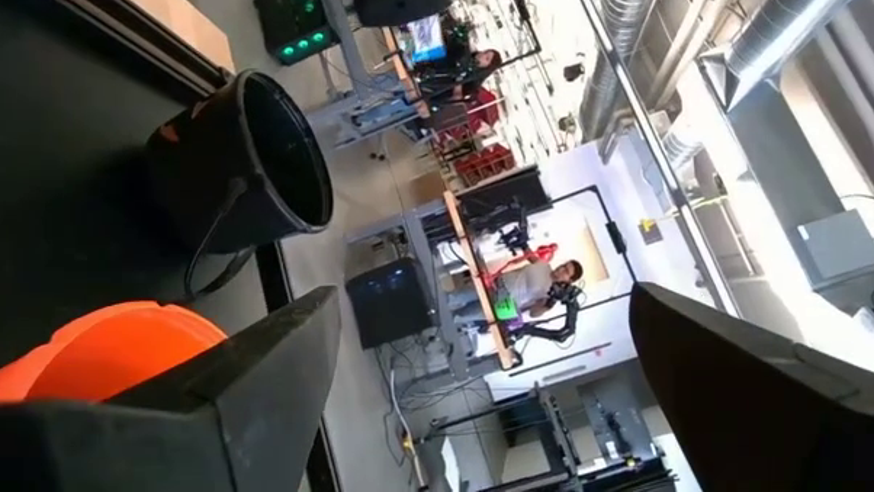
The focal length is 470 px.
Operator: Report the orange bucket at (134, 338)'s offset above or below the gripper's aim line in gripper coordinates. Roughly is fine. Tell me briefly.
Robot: Shift 9 centimeters down.
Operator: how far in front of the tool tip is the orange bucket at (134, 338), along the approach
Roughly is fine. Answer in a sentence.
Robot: The forward distance from the fingertips along the gripper's pointing direction to the orange bucket at (134, 338) is 12 centimeters.
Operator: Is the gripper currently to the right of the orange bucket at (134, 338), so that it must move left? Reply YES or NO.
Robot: YES
